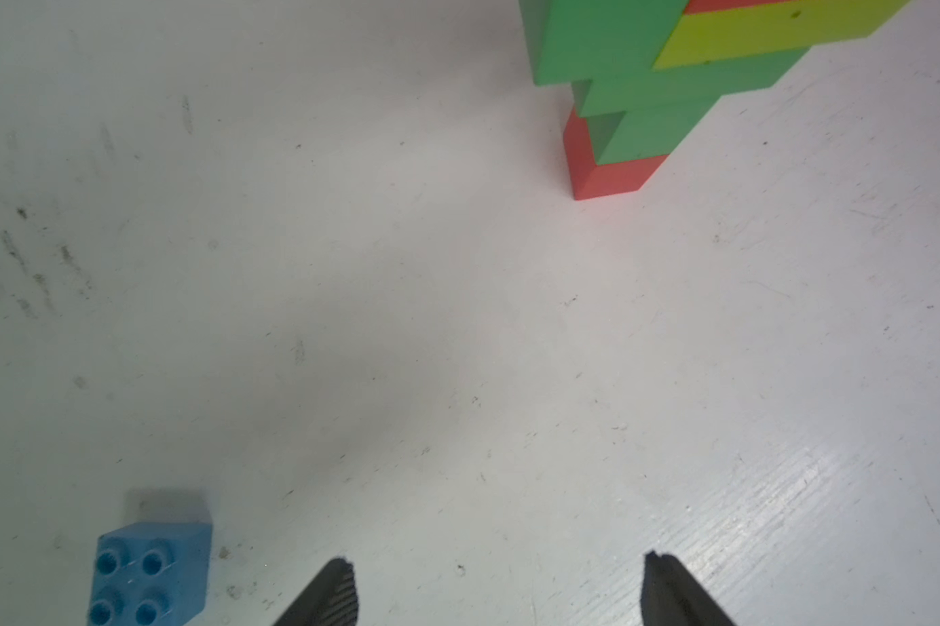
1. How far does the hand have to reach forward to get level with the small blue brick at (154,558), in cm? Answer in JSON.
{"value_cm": 5.1}
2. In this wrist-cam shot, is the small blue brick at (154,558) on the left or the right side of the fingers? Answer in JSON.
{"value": "left"}
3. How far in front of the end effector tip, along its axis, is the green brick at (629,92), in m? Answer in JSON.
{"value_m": 0.081}
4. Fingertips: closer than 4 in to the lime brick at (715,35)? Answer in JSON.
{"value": false}
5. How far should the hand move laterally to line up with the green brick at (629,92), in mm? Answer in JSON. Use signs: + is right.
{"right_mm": 35}
